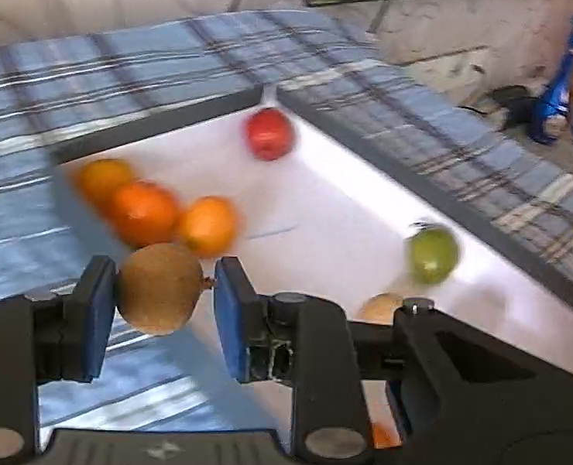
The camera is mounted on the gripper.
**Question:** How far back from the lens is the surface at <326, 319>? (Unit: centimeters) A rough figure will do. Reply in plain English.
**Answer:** I'd estimate 10 centimetres.

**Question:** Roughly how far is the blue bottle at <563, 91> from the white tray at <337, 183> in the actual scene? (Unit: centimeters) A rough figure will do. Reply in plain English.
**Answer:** About 106 centimetres apart.

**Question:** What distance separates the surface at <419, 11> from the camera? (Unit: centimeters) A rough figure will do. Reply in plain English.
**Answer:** The surface at <419, 11> sits about 96 centimetres away.

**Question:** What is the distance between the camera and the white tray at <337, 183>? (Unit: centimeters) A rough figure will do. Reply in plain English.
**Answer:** I'd say 38 centimetres.

